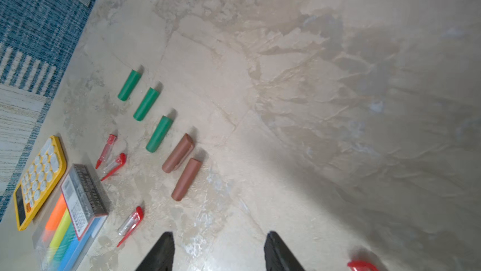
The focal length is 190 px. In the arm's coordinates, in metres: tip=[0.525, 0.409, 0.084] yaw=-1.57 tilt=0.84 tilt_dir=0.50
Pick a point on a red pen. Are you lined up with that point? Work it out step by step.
Red pen: at (112, 138)
Where the gripper would land if lowered vertically: (258, 226)
Offset right in the image ≈ -0.198 m
Offset up in the image ≈ 0.086 m
Image right, in the arm's axes = (cos(yaw), sin(yaw)) = (cos(-1.57), sin(-1.57)) = (0.001, -1.000)
Image up, in the arm's axes = (-sin(yaw), cos(yaw)) = (1.000, 0.001)
Move = offset right * image right + offset up * image up = -0.198 * (0.001, -1.000) + 0.086 * (1.000, 0.001) = (0.086, 0.198) m
New position = tip + move = (0.525, 0.409) + (0.086, 0.198) = (0.611, 0.607) m
Distance to move = sqrt(0.086^2 + 0.198^2) = 0.216 m
Lined up (within 0.02 m)? 0.216 >= 0.02, so no
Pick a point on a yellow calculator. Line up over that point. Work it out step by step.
Yellow calculator: at (47, 169)
Where the gripper would land if lowered vertically: (258, 226)
Offset right in the image ≈ -0.360 m
Offset up in the image ≈ 0.053 m
Image right, in the arm's axes = (cos(yaw), sin(yaw)) = (cos(-1.57), sin(-1.57)) = (0.001, -1.000)
Image up, in the arm's axes = (-sin(yaw), cos(yaw)) = (1.000, 0.001)
Move = offset right * image right + offset up * image up = -0.360 * (0.001, -1.000) + 0.053 * (1.000, 0.001) = (0.053, 0.360) m
New position = tip + move = (0.525, 0.409) + (0.053, 0.360) = (0.578, 0.769) m
Distance to move = sqrt(0.053^2 + 0.360^2) = 0.364 m
Lined up already (within 0.02 m)? 0.364 >= 0.02, so no
